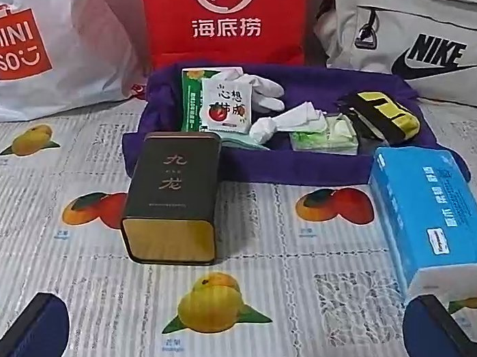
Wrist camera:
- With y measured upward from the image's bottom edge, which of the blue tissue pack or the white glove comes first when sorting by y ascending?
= the blue tissue pack
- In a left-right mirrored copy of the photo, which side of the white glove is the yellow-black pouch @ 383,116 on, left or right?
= left
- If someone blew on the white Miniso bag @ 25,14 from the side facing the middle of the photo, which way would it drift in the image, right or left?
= left
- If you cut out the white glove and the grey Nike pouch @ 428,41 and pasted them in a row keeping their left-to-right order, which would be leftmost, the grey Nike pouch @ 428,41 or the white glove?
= the white glove
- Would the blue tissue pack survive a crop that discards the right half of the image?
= no
